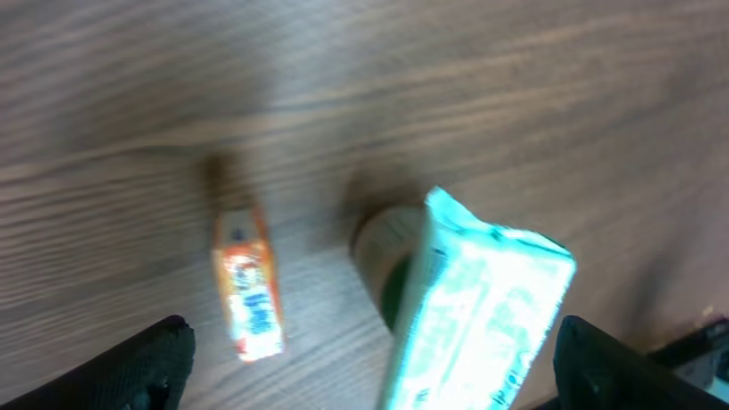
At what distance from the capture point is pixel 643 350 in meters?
0.418

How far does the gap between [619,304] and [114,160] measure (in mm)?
449

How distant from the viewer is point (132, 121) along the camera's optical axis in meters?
0.193

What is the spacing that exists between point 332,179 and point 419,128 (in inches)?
2.61

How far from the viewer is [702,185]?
345 millimetres

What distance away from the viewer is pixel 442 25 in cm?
22.2

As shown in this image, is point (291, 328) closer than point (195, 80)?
No

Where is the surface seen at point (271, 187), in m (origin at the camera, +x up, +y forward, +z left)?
(0.011, 0.227, 0.058)

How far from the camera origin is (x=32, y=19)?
0.168 m

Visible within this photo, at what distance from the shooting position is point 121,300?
0.224 m

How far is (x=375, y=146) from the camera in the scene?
237mm

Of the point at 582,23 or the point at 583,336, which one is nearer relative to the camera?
the point at 583,336

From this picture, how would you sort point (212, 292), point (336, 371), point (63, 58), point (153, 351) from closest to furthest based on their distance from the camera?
point (153, 351) → point (63, 58) → point (212, 292) → point (336, 371)

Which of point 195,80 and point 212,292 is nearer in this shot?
point 195,80

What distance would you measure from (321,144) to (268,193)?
0.045 metres

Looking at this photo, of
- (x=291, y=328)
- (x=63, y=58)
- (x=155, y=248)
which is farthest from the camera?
(x=291, y=328)

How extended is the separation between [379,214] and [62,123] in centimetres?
18.3

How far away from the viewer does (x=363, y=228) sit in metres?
0.255

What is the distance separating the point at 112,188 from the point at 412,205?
182mm

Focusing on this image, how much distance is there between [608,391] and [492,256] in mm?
75

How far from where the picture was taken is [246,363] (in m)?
0.267

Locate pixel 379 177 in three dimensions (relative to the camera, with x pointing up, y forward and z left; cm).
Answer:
(1.9, 24.6, -0.9)

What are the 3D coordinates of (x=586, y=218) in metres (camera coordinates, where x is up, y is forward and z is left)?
(-0.011, 0.316, -0.189)
